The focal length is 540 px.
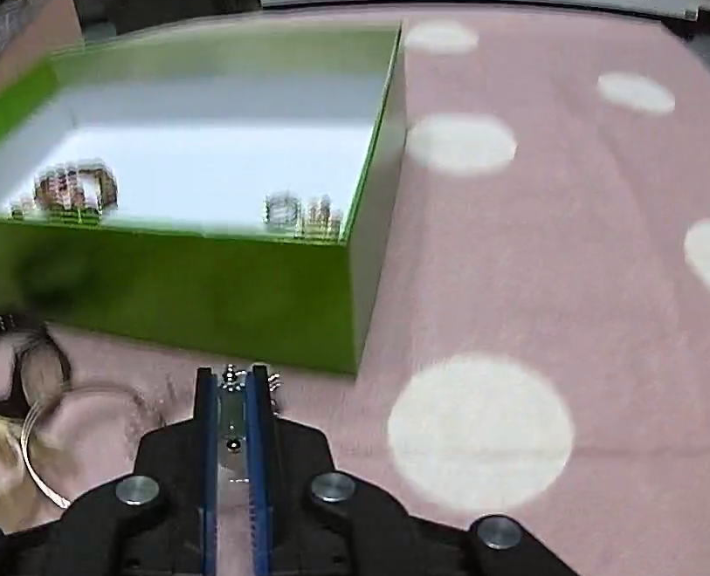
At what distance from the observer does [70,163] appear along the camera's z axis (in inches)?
13.70

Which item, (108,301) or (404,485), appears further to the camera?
(108,301)

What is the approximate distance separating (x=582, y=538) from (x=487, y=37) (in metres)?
0.444

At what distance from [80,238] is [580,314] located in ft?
0.706

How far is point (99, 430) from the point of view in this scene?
19.9 cm

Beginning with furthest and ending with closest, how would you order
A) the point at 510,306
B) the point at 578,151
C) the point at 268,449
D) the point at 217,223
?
the point at 578,151 → the point at 217,223 → the point at 510,306 → the point at 268,449

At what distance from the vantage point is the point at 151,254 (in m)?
0.183

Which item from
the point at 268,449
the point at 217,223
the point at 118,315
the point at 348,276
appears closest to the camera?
the point at 268,449

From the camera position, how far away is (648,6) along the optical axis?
1550 millimetres

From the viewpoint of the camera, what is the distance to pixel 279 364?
0.219m

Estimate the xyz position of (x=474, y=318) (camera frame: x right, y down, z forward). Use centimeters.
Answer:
(5.4, 1.4, 23.6)

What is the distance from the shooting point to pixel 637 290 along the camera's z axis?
0.240 metres

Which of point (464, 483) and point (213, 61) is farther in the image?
point (213, 61)

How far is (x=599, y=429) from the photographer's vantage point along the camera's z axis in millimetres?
192

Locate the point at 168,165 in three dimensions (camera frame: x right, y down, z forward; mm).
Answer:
(-122, -81, 334)

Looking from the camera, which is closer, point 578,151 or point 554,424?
point 554,424

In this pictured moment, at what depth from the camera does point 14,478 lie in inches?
6.17

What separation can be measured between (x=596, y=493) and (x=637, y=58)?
1.405ft

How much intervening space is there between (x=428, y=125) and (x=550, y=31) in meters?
0.245

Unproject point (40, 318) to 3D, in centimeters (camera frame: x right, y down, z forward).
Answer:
(-15.5, 1.8, 23.6)

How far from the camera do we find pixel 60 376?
0.685 ft

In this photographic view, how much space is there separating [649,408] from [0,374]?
293 mm

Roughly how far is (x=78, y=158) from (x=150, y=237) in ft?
0.765
